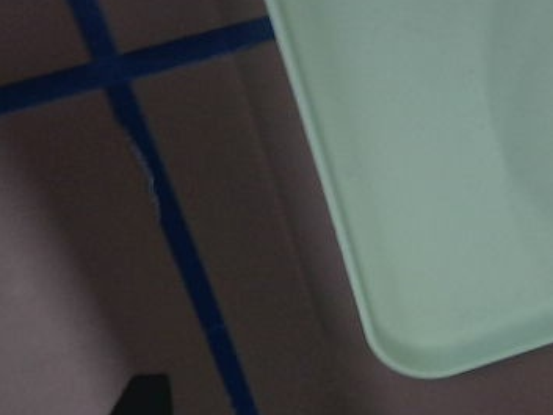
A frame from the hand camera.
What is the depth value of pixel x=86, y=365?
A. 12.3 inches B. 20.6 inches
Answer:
A
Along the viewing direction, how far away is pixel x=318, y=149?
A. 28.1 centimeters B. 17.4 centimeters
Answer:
A
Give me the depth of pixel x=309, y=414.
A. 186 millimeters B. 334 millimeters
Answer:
B
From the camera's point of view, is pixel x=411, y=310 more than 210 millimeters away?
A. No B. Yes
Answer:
B
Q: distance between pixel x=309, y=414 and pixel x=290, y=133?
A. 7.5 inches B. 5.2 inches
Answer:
B
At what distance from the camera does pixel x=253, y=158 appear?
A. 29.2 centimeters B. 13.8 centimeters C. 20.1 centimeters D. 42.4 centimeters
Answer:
A
